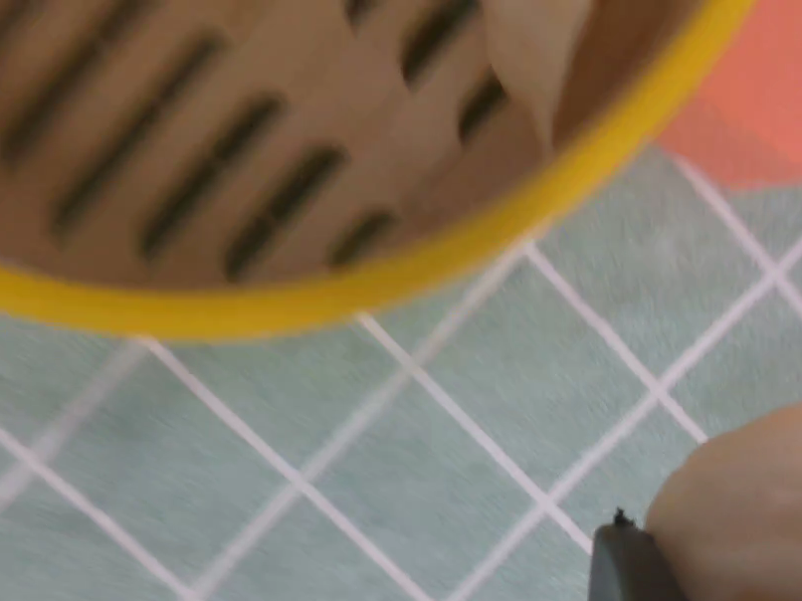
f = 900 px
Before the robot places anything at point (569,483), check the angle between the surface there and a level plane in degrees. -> 0
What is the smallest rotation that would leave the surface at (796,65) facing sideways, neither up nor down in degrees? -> 87
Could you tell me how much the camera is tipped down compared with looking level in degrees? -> 79
